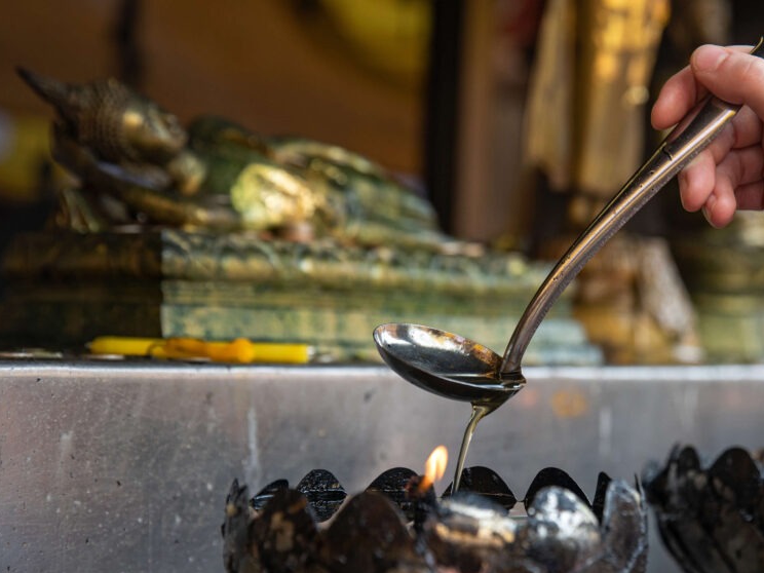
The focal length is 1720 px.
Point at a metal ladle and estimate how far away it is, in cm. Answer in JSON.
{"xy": [496, 371], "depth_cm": 90.4}
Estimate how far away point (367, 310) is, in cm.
134.8
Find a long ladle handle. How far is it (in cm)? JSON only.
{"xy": [629, 204], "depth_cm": 88.8}
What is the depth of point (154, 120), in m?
1.325
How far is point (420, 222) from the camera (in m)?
1.586
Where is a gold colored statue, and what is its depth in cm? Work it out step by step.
Position in the image: (219, 177)
Edge pixels: (54, 139), (456, 243)
Span in the image = √((456 - 54)² + (243 - 139)²) = 415 px
Physical span ≈ 33.3 cm
Depth = focal length · physical span / span in the image = 1720 · 33.3 / 415 = 138.0 cm
